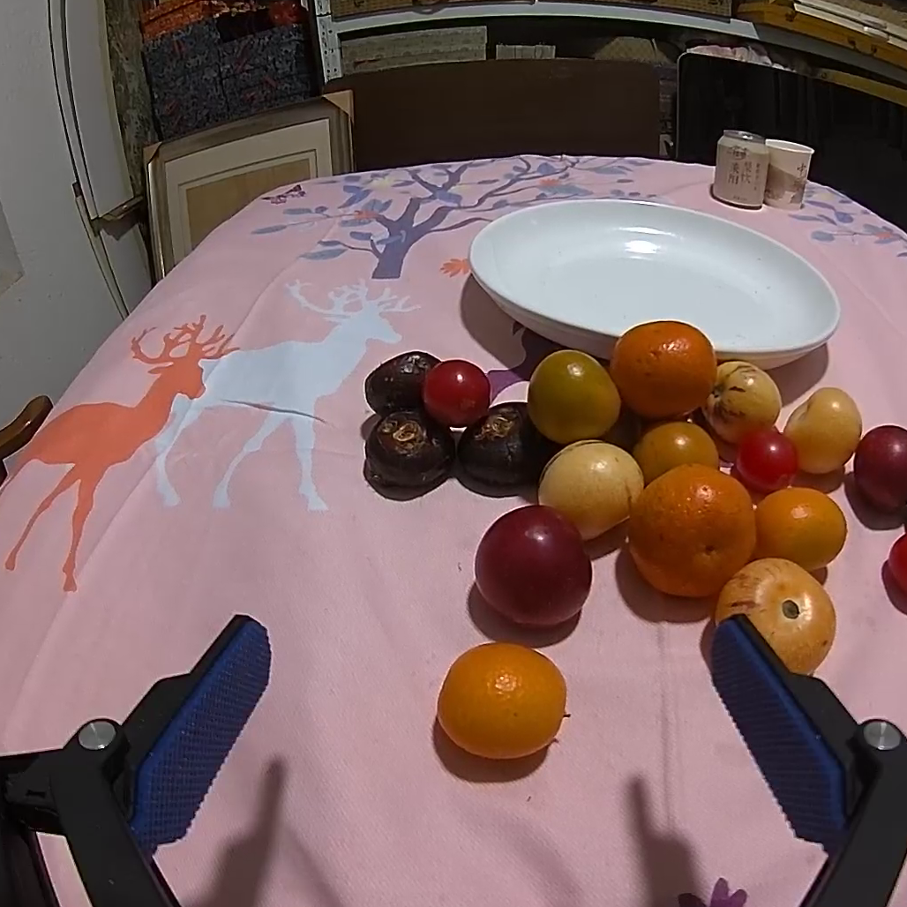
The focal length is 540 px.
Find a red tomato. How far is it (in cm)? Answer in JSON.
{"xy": [454, 389], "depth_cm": 22.6}
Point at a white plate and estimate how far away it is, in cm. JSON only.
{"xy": [573, 270], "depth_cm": 38.5}
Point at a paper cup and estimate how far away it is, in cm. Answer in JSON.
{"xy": [788, 170], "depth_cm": 51.4}
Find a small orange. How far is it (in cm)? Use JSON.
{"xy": [695, 520], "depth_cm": 16.9}
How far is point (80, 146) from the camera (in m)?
0.954
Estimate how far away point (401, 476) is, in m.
0.232
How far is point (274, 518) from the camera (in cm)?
22.5
